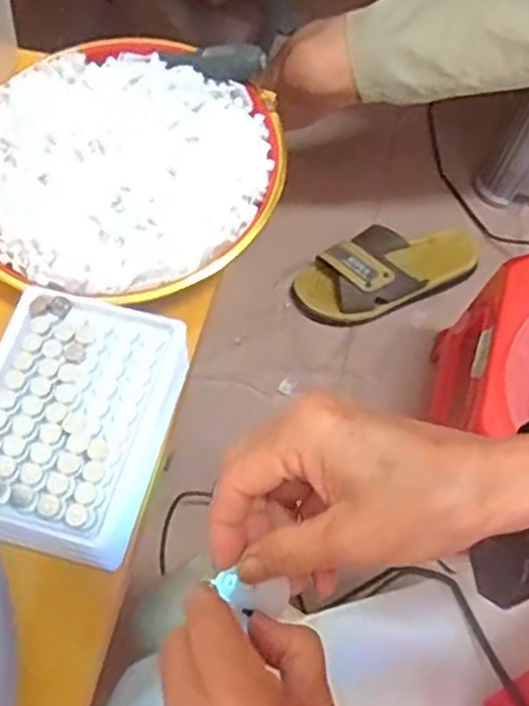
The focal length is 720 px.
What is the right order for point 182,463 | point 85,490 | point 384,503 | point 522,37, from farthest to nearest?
point 182,463, point 522,37, point 85,490, point 384,503

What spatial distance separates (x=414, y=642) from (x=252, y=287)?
700 millimetres

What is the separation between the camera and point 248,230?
0.47m

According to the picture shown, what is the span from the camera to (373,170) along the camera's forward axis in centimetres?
120.2

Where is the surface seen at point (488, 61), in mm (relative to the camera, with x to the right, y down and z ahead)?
(241, -314, 770)

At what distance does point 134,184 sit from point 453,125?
0.71m

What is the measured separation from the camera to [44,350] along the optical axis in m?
0.40

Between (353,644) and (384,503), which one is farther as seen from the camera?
(353,644)

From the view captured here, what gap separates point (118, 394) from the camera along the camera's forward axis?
392mm

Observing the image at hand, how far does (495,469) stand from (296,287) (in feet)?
2.56

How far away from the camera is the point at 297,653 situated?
0.902 feet

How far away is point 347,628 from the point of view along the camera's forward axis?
0.38 meters

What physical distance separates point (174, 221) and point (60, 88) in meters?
0.14

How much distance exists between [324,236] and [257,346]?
20.2 centimetres

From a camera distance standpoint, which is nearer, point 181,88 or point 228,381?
point 181,88

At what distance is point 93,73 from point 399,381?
63.6 cm

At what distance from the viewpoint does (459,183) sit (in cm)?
111.7

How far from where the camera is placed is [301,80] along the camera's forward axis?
0.80m

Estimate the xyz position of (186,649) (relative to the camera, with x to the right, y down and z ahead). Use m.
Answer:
(-0.028, 0.106, 0.257)

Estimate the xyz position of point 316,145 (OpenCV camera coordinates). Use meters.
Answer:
(0.085, -0.340, 1.174)

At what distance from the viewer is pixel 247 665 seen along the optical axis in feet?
0.79

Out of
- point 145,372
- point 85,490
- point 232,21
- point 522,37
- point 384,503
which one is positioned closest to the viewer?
point 384,503

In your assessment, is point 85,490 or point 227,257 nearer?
point 85,490
